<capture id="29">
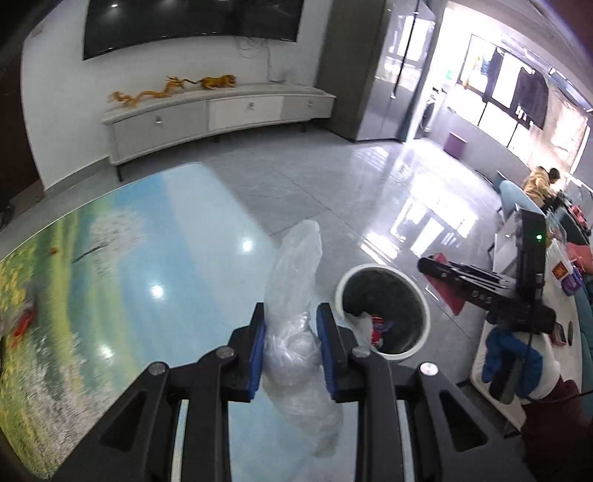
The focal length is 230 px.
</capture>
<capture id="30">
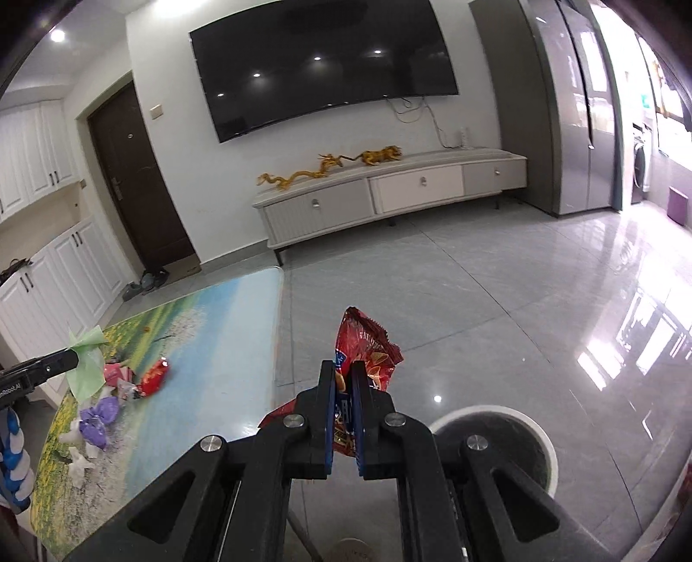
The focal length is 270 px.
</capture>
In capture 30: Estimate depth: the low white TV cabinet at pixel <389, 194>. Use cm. Around 141.1 cm.
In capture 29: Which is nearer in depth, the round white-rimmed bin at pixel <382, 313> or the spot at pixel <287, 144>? The round white-rimmed bin at pixel <382, 313>.
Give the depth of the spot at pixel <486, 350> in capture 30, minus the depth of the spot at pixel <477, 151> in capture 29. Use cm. -177.4 cm.
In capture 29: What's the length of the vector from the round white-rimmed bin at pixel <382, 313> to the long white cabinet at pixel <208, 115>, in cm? Around 139.9 cm.
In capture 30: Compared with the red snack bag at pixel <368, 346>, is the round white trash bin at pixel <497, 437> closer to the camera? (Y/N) N.
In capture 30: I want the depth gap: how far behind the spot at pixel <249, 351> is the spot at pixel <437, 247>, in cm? Around 98.3 cm.
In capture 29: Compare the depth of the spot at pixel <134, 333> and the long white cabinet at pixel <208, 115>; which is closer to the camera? The spot at pixel <134, 333>.
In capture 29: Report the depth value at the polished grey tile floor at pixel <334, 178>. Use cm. Around 132.5 cm.
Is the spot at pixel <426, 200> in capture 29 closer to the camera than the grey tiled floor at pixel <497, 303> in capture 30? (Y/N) N.
